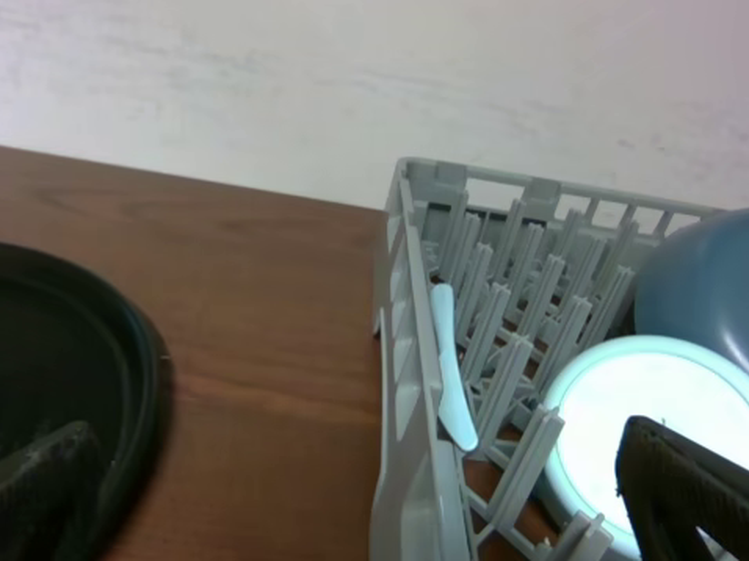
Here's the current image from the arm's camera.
With the gripper as reference, the pebbled round black tray at (13, 350) sits to the left.
Projected onto the approach axis, the distance from the fingertips to the pebbled round black tray at (13, 350) comes to 20.2 cm.
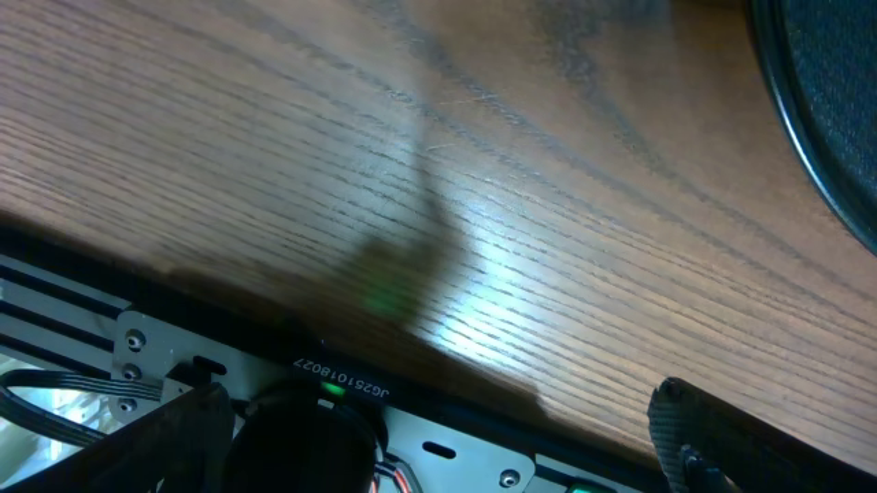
With the gripper as reference, the pebbled round black tray at (814, 40) sits to the right.
Projected onto the approach axis, the distance from the fingertips to the pebbled round black tray at (814, 40) comes to 9.8 cm.
